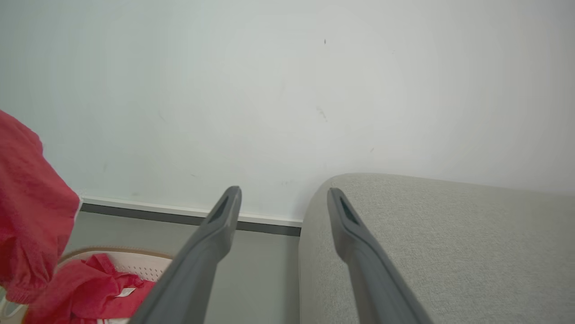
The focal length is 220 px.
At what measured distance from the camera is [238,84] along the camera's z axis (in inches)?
21.45

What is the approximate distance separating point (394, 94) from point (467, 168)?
0.339 meters

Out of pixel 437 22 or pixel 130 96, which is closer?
pixel 437 22

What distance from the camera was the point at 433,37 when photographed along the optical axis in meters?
0.477

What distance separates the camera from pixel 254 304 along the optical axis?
556mm

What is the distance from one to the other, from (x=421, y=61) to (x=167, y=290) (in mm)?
645

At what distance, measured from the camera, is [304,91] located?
0.548 metres

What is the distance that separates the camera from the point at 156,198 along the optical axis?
2.383 feet

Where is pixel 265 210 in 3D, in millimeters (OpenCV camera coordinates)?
(-68, 109, 737)

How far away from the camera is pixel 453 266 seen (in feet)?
0.858

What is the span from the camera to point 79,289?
0.400 metres

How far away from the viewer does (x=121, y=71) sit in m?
0.536

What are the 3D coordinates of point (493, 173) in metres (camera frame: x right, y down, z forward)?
(0.635, -0.016, 0.635)

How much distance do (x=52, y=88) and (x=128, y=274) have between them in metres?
0.542

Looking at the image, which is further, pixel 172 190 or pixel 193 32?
pixel 172 190

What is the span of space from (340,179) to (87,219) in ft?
2.771

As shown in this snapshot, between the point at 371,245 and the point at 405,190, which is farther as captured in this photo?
the point at 405,190

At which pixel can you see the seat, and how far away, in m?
(449,243), 0.294 m
